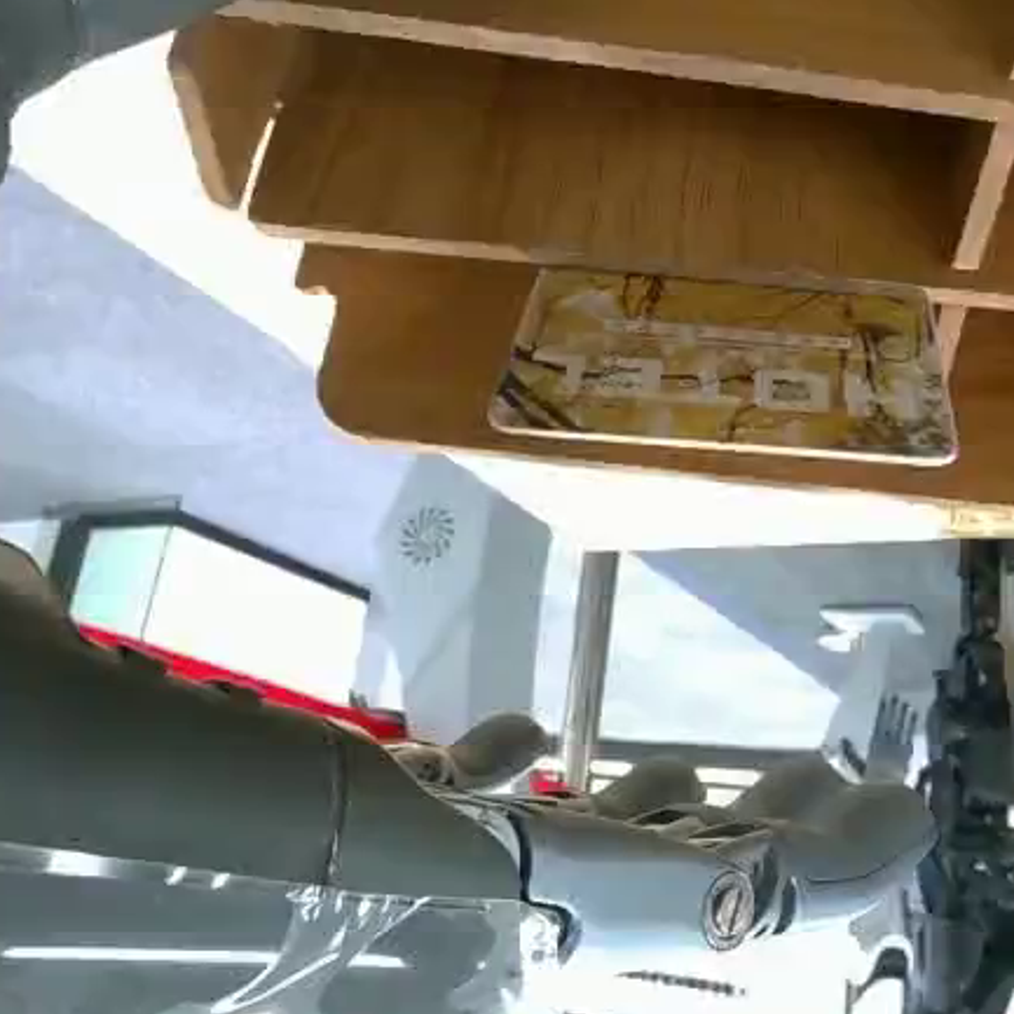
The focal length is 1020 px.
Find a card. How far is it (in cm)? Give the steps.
Pixel: (727, 366)
Endpoints: (513, 347), (940, 377)
Span in pixels = √((940 − 513)² + (377 − 347)²) = 428 px
Physical span ≈ 5.7 cm
Distance = focal length × physical span / span in pixels = 1020 × 5.7 / 428 = 13.6 cm
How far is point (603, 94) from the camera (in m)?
0.157
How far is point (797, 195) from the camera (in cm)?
14.9
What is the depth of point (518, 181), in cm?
14.9
